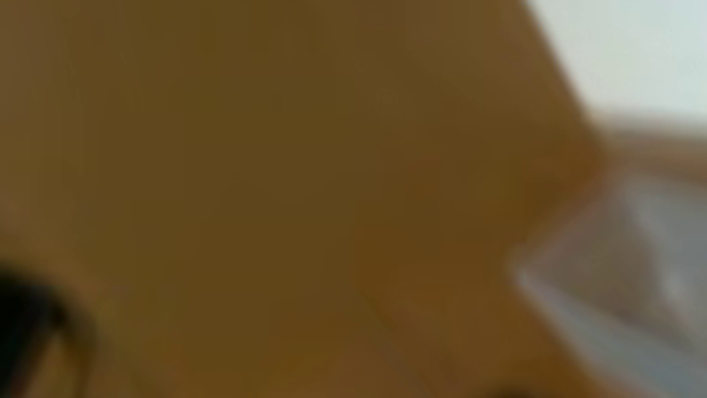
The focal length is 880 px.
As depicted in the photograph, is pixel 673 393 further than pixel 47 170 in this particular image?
No

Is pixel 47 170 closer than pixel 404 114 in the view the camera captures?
Yes

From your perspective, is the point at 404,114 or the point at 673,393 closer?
the point at 673,393

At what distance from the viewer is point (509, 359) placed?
76.9 cm

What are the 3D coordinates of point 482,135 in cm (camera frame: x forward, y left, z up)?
(105.1, -15.8, 7.6)

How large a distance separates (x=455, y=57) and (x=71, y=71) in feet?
1.33

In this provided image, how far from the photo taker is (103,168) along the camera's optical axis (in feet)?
3.02

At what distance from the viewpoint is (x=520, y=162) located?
3.520ft

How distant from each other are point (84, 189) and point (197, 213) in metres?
0.11

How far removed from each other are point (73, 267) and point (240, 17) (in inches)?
11.83

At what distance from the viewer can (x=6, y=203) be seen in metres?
0.90

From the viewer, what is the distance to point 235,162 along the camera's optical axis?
961 millimetres

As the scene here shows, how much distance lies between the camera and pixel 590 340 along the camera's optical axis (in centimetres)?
63.0

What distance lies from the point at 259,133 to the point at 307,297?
19.0 cm

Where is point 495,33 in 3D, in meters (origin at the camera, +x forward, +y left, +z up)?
(1.039, -0.172, 0.197)

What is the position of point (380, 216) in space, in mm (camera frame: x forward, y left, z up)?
(1020, -35, -21)

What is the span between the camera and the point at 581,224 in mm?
691

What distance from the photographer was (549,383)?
0.71 meters

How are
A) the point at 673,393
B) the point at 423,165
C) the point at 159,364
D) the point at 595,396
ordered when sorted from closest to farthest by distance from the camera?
the point at 673,393 < the point at 595,396 < the point at 159,364 < the point at 423,165

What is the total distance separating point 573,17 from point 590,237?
1.217 ft

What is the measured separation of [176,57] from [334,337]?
1.132 ft

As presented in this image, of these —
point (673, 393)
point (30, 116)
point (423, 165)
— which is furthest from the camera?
point (423, 165)

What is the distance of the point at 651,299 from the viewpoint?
2.337 ft
